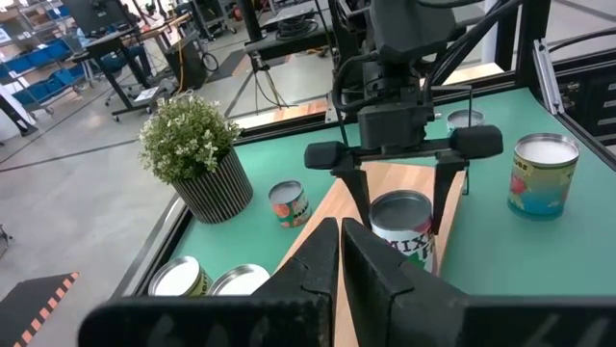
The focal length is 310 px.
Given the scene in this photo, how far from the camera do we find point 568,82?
0.652 metres

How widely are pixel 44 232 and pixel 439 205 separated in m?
3.363

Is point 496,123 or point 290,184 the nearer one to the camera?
point 290,184

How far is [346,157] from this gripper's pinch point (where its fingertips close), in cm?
22.2

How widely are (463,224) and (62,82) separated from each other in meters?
6.420

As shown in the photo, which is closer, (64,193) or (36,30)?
(64,193)

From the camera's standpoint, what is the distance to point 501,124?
59.8cm

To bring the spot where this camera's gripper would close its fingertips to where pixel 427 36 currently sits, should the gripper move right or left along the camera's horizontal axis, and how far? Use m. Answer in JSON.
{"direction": "right", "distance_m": 0.078}

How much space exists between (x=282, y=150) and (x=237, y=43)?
5291 mm

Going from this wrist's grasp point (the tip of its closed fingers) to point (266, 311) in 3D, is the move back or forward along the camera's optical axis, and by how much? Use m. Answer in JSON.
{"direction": "back", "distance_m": 0.074}

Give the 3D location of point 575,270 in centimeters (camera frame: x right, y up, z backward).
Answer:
(30.5, -10.8, -35.6)

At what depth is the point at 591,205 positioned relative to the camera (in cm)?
41.3

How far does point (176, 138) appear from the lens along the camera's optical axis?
503 millimetres

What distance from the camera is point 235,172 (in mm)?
593

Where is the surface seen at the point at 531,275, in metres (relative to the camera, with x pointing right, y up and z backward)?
(0.262, -0.116, -0.365)

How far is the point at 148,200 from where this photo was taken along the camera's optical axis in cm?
256.6

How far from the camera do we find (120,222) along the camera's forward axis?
2.430 meters

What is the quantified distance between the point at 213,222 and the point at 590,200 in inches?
23.86

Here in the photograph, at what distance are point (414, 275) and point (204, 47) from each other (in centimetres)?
609.1

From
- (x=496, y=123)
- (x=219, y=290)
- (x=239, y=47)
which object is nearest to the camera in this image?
(x=219, y=290)

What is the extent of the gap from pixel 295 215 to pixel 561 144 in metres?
0.385

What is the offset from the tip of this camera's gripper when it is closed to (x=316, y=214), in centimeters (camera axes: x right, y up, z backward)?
(-0.2, -4.0, -37.7)

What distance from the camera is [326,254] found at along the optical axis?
0.076 m

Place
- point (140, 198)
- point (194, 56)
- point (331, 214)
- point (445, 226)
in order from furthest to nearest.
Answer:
point (194, 56), point (140, 198), point (331, 214), point (445, 226)

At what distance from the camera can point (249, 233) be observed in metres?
0.563

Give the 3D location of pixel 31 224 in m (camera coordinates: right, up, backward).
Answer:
(-2.548, -0.431, -2.811)

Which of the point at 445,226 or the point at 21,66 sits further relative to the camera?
the point at 21,66
